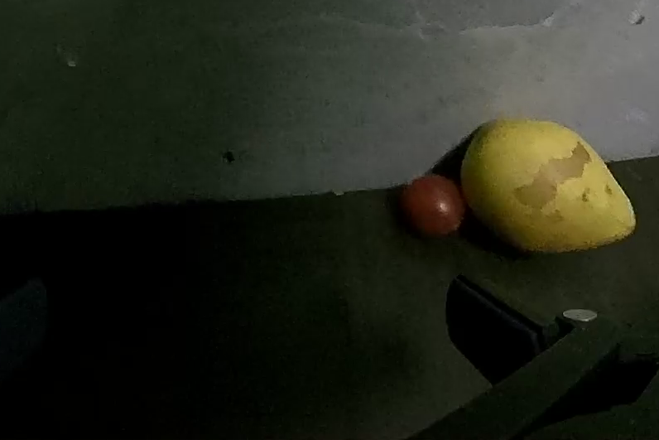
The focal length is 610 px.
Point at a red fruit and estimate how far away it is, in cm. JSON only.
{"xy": [430, 200], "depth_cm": 22.0}
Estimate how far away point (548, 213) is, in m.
0.190
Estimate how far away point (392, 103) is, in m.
0.209
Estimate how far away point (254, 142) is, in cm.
21.6
